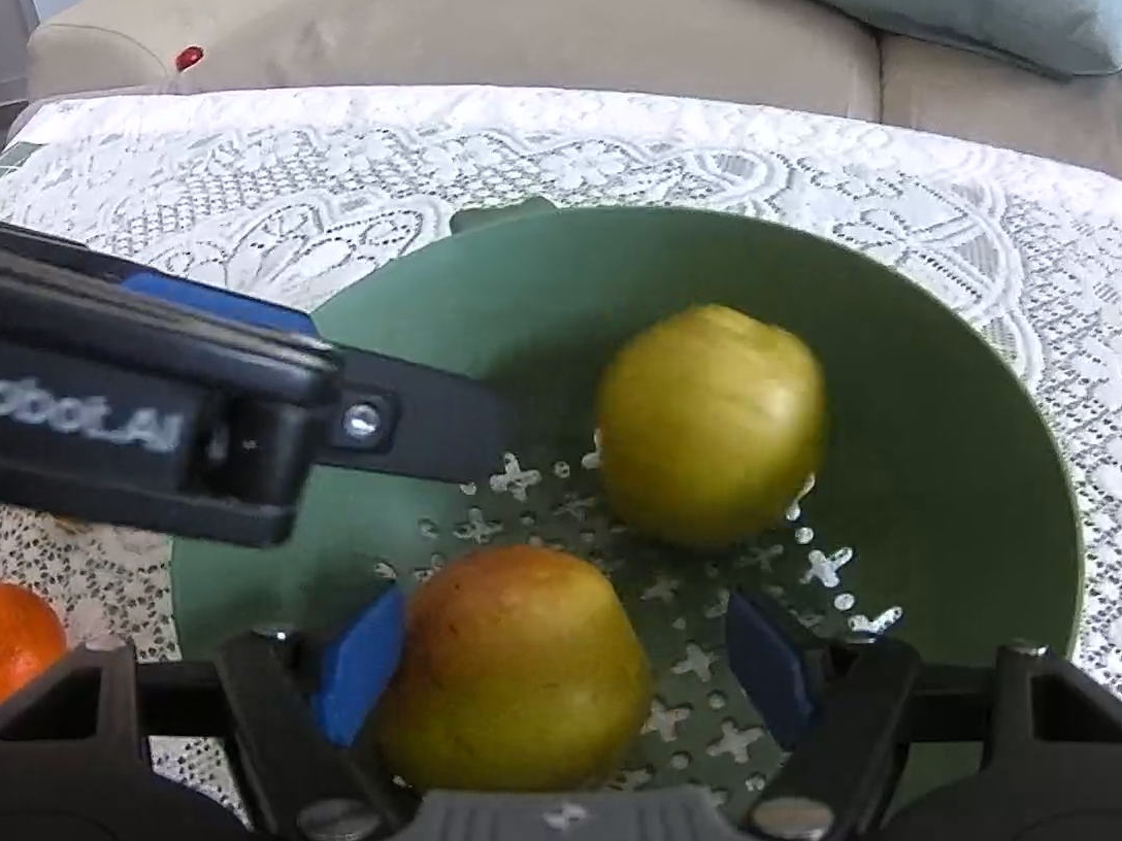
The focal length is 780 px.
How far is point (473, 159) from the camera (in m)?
0.437
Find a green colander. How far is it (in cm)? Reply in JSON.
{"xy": [937, 522], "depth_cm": 18.5}
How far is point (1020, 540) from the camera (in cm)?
15.0
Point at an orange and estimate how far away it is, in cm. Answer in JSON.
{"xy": [3, 638], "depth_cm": 18.7}
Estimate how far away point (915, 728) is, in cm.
8.5
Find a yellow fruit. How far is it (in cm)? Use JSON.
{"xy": [714, 401], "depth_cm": 19.1}
